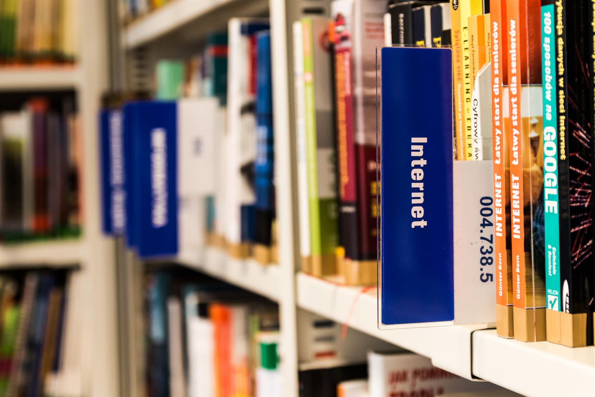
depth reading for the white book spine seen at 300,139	93.9 cm.
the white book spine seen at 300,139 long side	22.1 cm.
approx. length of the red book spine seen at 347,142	21.7 cm.
